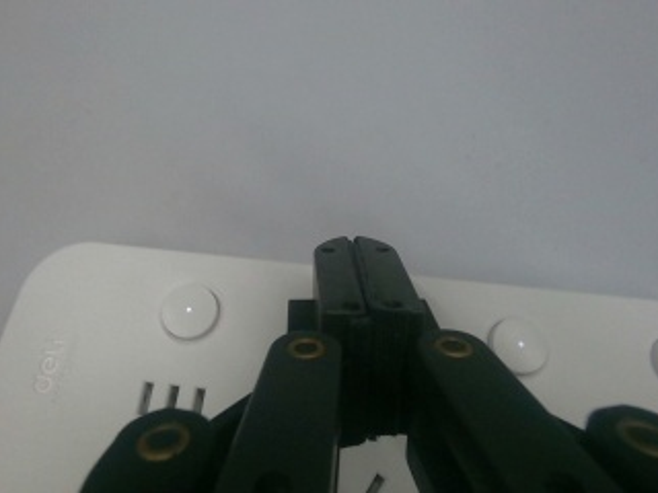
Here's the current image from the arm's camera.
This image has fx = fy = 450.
Question: Range to the rigid white plastic power strip at pixel [101, 348]?
a: 10.8 cm b: 23.1 cm
Answer: a

Question: farther from camera: the surface at [97, 140] or the surface at [206, 385]?
a: the surface at [97, 140] b: the surface at [206, 385]
Answer: a

Question: the camera and the surface at [188, 187] more than 10 cm apart?
a: No b: Yes
Answer: b

